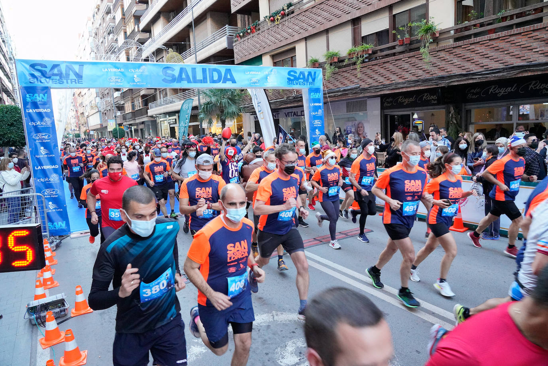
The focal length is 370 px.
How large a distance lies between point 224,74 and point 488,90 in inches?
374

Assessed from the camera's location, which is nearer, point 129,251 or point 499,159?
point 129,251

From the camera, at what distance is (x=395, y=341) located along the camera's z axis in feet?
13.3

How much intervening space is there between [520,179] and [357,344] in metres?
6.86

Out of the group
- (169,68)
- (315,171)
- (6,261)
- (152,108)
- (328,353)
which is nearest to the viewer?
(328,353)

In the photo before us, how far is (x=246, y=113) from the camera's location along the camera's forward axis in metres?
28.1

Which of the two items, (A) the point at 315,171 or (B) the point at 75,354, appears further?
(A) the point at 315,171

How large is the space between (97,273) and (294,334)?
254cm

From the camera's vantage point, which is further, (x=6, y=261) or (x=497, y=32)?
(x=497, y=32)

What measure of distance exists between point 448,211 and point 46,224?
322 inches

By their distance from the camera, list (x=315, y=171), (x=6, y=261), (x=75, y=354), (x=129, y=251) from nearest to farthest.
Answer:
1. (x=129, y=251)
2. (x=6, y=261)
3. (x=75, y=354)
4. (x=315, y=171)

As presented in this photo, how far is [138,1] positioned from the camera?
4956cm

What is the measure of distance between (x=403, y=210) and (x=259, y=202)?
6.18 feet

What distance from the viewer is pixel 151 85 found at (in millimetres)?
10797

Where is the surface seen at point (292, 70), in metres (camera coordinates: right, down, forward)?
(0.66, -4.00, 13.24)

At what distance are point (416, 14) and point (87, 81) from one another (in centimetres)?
1280

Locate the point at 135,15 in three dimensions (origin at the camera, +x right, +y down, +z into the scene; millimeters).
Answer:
(-18907, -22891, 50688)

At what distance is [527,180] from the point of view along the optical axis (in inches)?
286

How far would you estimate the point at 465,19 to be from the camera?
13.6 meters

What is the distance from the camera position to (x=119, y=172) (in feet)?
18.9

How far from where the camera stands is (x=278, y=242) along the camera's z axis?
194 inches

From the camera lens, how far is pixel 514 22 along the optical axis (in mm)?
11742

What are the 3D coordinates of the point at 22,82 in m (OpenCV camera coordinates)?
(-5.92, -2.38, 8.74)
